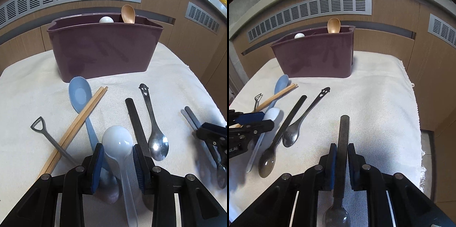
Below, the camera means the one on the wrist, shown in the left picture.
depth of the white plastic spoon located at column 119, row 145	13.2 cm
distance from camera to the blue spoon located at column 80, row 95	16.6 cm
farthest of the spot at pixel column 186, row 52 and the maroon utensil holder located at column 104, row 50	the spot at pixel column 186, row 52
